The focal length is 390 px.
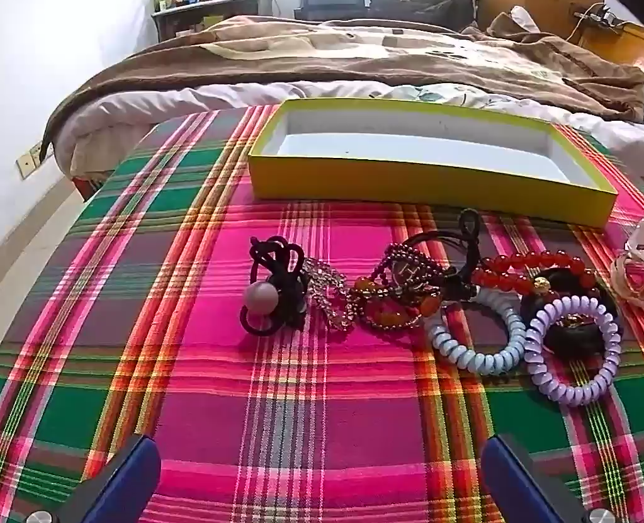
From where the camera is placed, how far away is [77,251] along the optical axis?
9.53 inches

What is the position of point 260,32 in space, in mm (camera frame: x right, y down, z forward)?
(-200, -780, 1128)

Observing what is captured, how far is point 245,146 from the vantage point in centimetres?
35.8

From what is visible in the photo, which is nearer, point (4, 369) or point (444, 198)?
point (4, 369)

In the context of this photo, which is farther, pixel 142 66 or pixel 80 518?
pixel 142 66

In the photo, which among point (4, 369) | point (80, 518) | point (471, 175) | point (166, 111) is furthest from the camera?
point (166, 111)

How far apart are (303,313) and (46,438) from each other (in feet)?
0.47

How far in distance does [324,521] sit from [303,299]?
0.10m

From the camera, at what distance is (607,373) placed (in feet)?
0.46

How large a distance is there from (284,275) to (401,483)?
10.2 cm

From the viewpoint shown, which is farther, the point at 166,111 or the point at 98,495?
the point at 166,111

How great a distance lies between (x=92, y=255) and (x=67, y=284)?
30 mm

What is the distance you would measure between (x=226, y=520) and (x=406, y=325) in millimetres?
116

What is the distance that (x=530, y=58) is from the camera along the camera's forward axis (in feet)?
4.57

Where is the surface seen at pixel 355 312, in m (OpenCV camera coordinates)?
(0.017, 0.025, 0.188)

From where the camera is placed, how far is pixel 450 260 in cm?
22.0

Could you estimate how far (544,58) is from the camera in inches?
53.30

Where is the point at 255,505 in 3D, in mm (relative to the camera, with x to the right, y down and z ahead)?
(-24, 86, 117)

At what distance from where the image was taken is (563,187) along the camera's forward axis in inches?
9.30

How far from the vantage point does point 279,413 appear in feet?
0.48

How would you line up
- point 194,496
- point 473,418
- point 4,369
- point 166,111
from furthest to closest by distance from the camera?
point 166,111
point 4,369
point 473,418
point 194,496

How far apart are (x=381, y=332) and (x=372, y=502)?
0.267 ft

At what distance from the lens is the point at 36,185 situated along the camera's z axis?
4.093 ft
